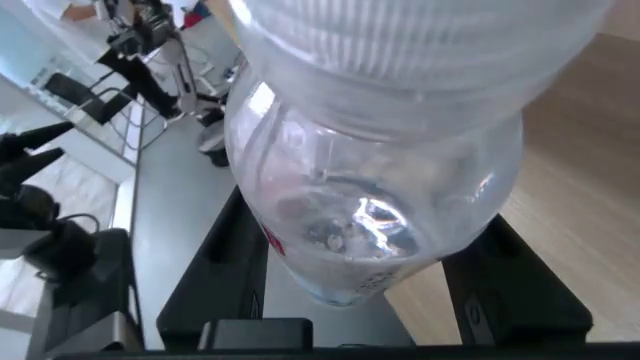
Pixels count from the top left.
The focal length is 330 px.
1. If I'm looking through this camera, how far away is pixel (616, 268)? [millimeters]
324 mm, roughly.
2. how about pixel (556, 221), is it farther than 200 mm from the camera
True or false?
True
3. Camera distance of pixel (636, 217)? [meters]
That's 0.342 m.
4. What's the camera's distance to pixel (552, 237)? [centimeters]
About 36.9 cm from the camera.
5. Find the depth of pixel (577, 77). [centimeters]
Pixel (577, 77) sits about 48.6 cm away.
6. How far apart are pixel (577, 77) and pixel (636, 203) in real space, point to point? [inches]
Somewhere around 9.0 in.
